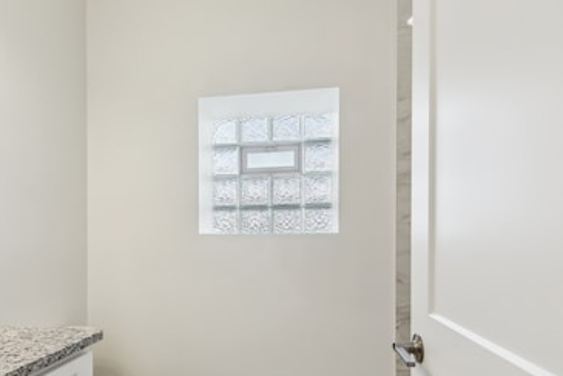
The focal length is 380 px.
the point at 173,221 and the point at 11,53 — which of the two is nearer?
the point at 11,53

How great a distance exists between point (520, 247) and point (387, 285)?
4.43ft

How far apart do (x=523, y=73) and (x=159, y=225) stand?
5.51ft

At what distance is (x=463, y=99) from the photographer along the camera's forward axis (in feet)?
2.32

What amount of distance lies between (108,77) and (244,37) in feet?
2.41

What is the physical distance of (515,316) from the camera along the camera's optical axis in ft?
1.67

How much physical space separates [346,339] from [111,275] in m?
1.23

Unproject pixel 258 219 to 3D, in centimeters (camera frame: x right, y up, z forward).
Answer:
(-13, -18, 200)

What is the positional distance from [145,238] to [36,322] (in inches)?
24.9

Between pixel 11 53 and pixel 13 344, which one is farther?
pixel 11 53

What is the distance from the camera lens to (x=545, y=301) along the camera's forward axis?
458mm

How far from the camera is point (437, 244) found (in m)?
0.79

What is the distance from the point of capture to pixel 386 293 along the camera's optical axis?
5.87 ft

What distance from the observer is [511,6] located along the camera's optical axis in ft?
1.90

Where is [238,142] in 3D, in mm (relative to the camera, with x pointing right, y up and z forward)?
(-243, 222, 2056)

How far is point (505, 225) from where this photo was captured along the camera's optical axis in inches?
21.7

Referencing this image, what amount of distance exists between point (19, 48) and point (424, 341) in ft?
5.94

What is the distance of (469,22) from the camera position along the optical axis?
698 mm

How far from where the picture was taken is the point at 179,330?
5.97 ft

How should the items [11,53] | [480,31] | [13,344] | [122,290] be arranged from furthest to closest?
[122,290], [11,53], [13,344], [480,31]

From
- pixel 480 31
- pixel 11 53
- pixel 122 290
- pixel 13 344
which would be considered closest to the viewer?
pixel 480 31

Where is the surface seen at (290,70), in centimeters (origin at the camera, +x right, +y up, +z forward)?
(3, 55, 196)

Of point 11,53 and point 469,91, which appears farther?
point 11,53
